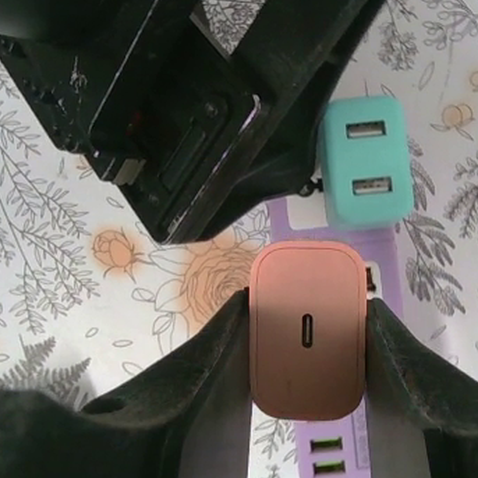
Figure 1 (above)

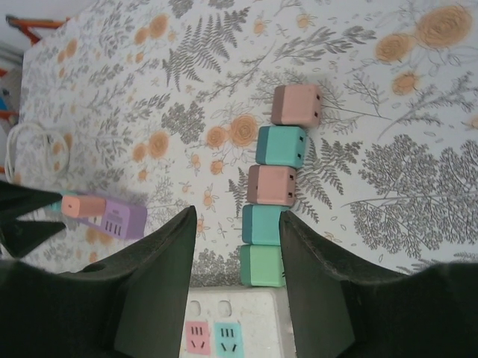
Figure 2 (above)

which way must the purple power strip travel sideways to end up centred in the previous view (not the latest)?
Left.
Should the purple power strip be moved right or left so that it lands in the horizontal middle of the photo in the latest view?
Right.
